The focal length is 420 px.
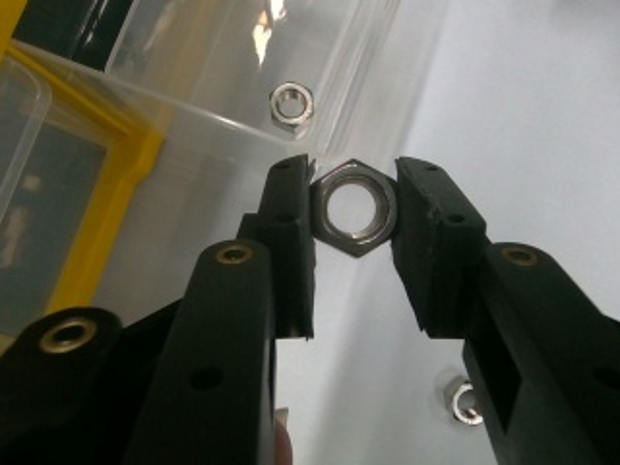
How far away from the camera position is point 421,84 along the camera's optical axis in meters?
0.239

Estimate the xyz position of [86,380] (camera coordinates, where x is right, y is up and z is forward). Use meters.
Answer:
(-0.029, -0.020, 0.056)

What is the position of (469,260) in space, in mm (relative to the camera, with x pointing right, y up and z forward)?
(32, -6, 83)

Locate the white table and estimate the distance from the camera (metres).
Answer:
(597, 146), 0.233 metres

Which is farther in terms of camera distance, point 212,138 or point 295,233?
point 212,138

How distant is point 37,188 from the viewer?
0.179 metres

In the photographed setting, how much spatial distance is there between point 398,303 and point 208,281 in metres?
0.171

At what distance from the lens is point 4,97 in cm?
13.1

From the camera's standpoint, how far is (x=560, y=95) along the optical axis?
9.29 inches

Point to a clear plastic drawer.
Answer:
(239, 88)

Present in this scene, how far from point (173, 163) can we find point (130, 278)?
0.067 metres

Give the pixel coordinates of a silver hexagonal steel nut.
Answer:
[355, 206]

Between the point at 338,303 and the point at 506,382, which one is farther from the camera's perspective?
the point at 338,303

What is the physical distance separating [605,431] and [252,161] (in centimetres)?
21.3

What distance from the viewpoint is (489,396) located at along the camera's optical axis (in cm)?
7.6

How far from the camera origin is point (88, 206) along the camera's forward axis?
0.212 m

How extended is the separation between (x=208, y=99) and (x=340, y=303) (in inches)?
5.41

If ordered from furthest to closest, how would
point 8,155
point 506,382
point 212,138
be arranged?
point 212,138 → point 8,155 → point 506,382

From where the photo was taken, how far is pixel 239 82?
0.243 m

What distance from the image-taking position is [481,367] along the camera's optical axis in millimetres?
80
